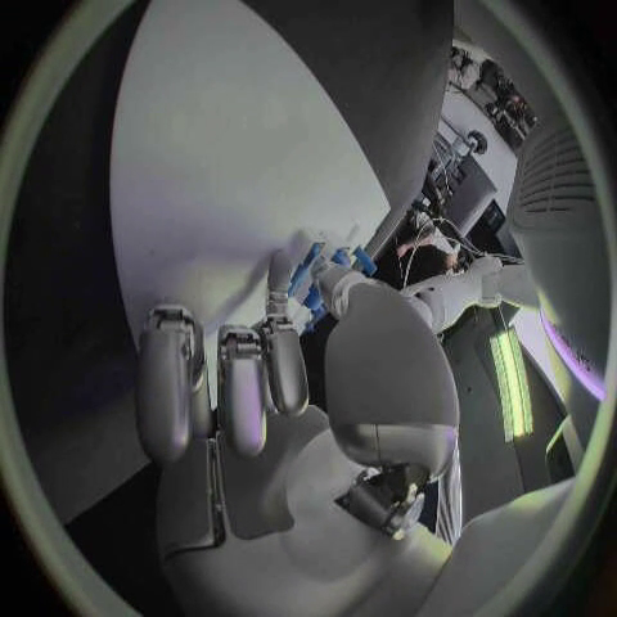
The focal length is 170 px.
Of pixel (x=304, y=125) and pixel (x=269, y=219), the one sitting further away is pixel (x=269, y=219).
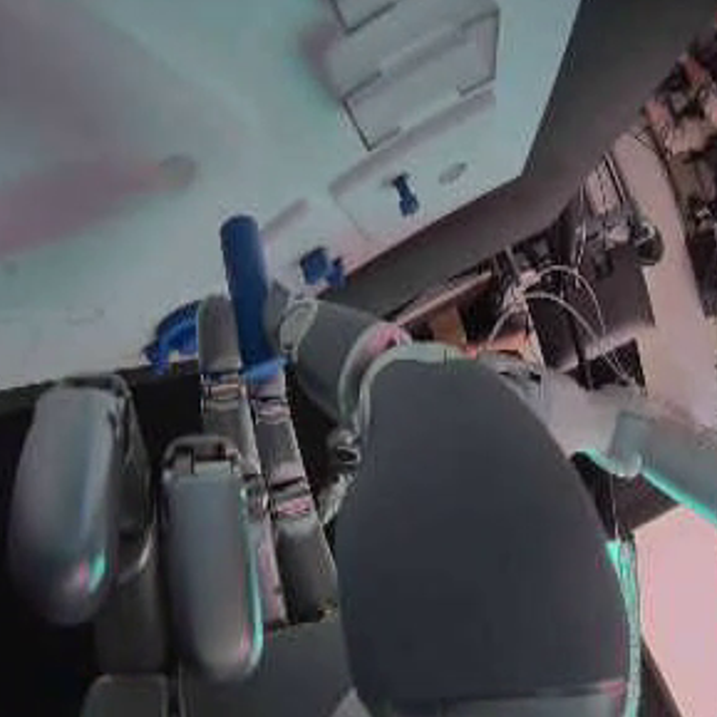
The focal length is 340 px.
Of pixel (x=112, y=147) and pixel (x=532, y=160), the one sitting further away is pixel (x=532, y=160).
